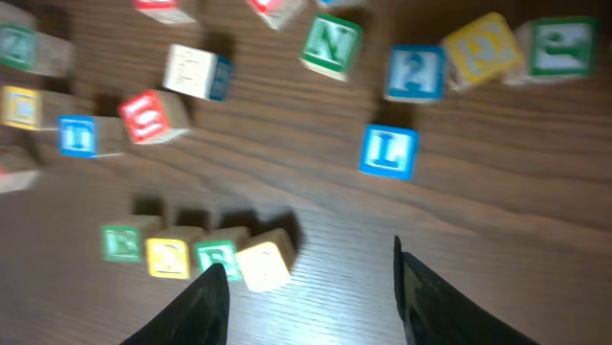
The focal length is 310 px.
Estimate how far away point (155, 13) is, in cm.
21.2
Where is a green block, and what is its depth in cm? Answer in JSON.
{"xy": [215, 252], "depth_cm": 21.6}
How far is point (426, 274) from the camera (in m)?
0.077
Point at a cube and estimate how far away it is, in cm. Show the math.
Pixel: (389, 147)
Endpoints: (363, 148), (415, 156)
Apparent span = sqrt((415 - 363)^2 + (156 - 148)^2) = 53 px
True span ≈ 3.1 cm
Depth = focal length * true span / apparent span = 310 * 3.1 / 53 = 18.1 cm
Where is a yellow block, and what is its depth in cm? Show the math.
Pixel: (166, 249)
Endpoints: (168, 239), (168, 277)
Apparent span = 277 - 239 = 38 px
True span ≈ 2.9 cm
Depth = focal length * true span / apparent span = 310 * 2.9 / 38 = 23.7 cm
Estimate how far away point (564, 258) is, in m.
0.204
